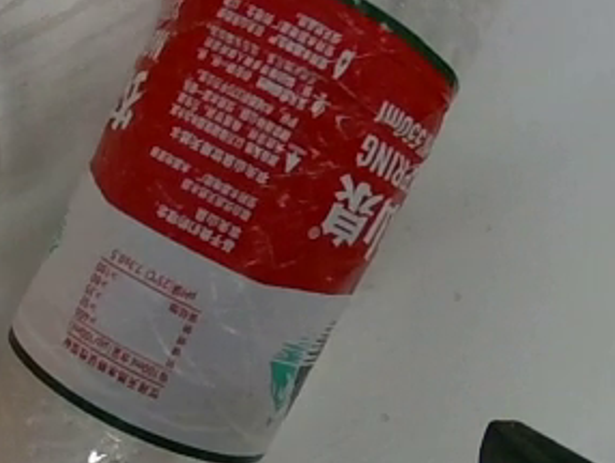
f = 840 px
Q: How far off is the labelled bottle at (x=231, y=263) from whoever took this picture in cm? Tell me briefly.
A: The distance between the lens and the labelled bottle at (x=231, y=263) is 15.1 cm.
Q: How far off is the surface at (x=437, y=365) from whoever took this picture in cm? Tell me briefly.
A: The distance between the lens and the surface at (x=437, y=365) is 23.3 cm.
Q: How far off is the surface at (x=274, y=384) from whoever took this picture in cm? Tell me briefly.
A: The distance between the lens and the surface at (x=274, y=384) is 16.2 cm.
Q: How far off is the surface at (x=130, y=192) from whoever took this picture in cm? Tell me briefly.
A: The distance between the lens and the surface at (x=130, y=192) is 15.3 cm.
